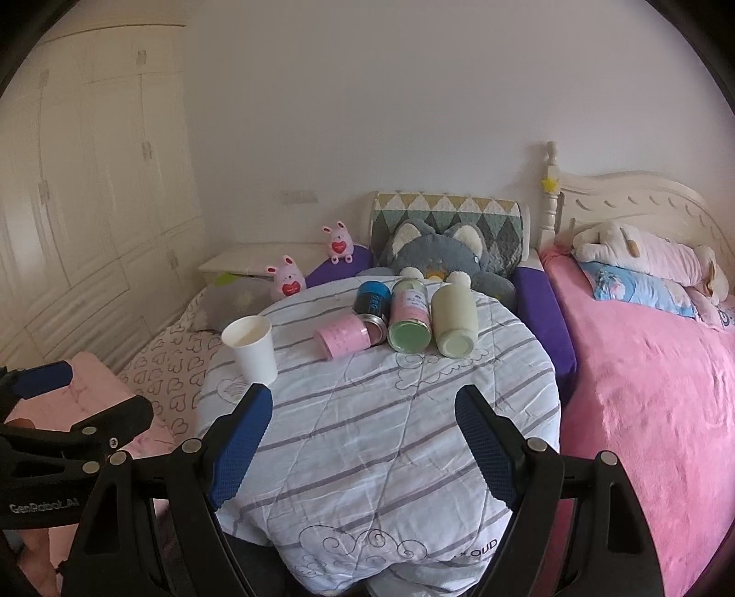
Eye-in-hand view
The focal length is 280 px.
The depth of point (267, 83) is 116.8 centimetres.
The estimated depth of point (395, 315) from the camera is 43.3 centimetres.
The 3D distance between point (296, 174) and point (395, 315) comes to 136.0 centimetres.
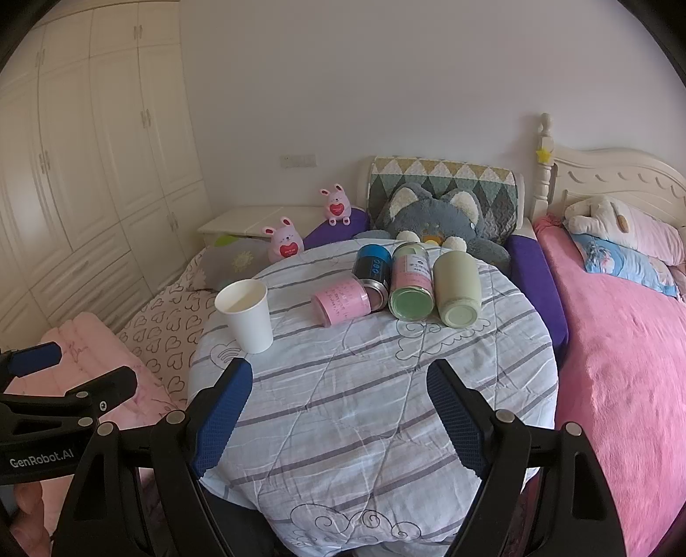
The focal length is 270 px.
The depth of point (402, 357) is 33.9 centimetres.
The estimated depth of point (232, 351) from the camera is 36.7 centimetres.
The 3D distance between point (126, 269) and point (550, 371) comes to 210.6 centimetres.
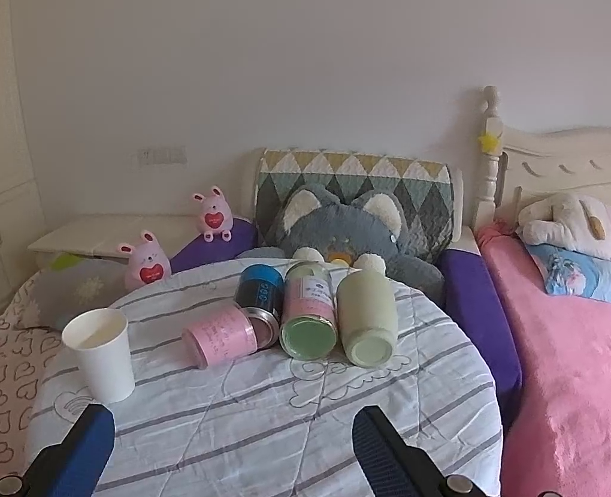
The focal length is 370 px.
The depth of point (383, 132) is 128.0 centimetres.
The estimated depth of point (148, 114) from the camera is 146.1 centimetres.
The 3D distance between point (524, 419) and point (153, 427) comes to 66.8 centimetres.
